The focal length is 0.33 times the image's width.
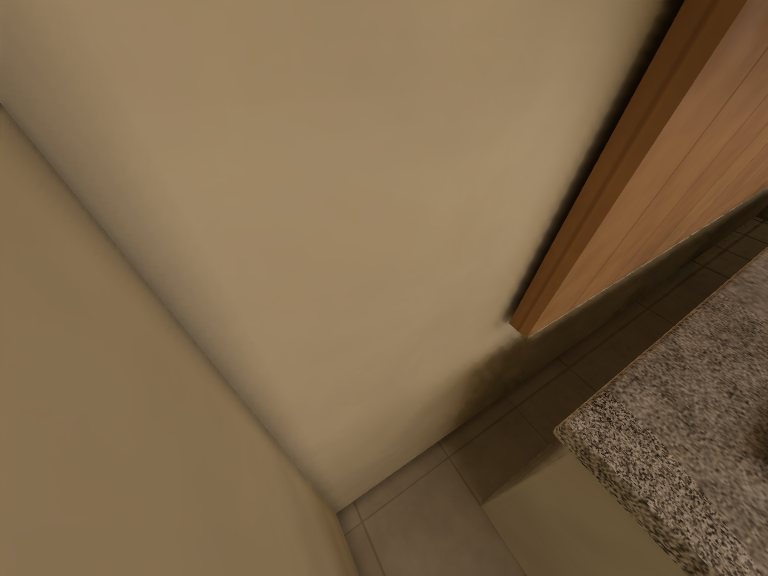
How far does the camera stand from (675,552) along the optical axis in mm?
439

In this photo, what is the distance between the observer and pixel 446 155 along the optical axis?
0.28 meters

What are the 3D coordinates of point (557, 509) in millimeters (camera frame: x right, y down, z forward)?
(437, 557, 704)

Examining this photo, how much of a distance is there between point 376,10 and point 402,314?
33.2 centimetres

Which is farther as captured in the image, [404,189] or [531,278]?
[531,278]

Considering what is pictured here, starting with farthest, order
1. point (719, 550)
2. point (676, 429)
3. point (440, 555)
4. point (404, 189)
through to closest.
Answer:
1. point (440, 555)
2. point (676, 429)
3. point (719, 550)
4. point (404, 189)

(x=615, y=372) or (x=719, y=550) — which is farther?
(x=615, y=372)

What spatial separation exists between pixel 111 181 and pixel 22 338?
11.4 cm

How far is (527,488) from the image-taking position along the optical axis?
787 millimetres

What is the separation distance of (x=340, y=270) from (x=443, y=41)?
0.21 m

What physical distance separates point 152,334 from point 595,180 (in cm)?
55.1

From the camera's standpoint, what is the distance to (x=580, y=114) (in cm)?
34.8

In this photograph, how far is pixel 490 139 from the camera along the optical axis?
29.6 centimetres

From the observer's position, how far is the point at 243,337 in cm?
29.0

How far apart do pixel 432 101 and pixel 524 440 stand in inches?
61.49

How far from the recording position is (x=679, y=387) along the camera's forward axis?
0.60m

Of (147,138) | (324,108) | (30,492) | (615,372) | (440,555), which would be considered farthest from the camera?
(615,372)

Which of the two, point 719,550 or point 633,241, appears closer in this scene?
point 719,550

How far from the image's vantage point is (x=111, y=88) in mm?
141

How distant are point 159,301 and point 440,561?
137.0cm

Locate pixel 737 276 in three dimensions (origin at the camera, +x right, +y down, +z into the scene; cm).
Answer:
(107.9, -3.5, 85.4)

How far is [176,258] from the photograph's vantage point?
207mm

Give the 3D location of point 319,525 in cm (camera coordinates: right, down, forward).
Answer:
(-12.9, 47.6, 56.1)
